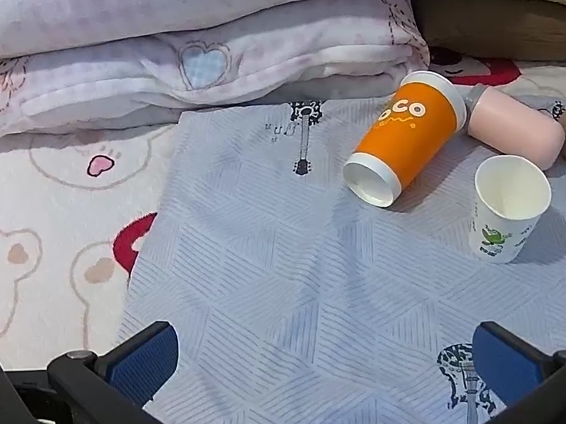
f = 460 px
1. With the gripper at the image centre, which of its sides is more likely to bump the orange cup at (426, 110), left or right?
Right
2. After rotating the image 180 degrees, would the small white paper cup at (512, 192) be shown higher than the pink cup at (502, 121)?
Yes
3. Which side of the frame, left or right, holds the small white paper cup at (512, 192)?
Right
